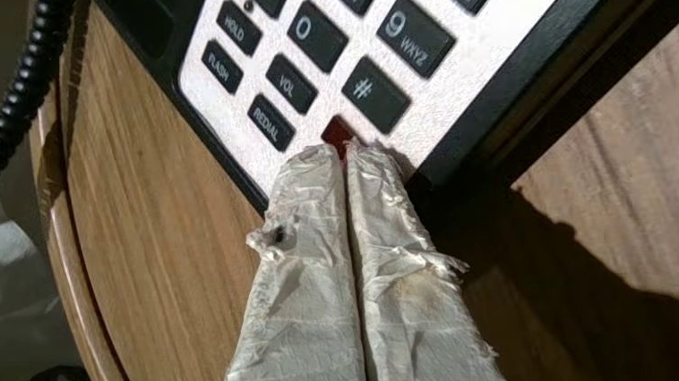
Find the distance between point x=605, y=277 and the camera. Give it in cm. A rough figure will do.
14 centimeters
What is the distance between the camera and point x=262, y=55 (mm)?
142 millimeters
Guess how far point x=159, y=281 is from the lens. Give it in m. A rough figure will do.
0.23 meters
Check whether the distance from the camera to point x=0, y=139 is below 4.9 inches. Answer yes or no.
no
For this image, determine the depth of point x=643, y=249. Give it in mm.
134 millimeters
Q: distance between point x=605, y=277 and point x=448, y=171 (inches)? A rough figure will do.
2 inches
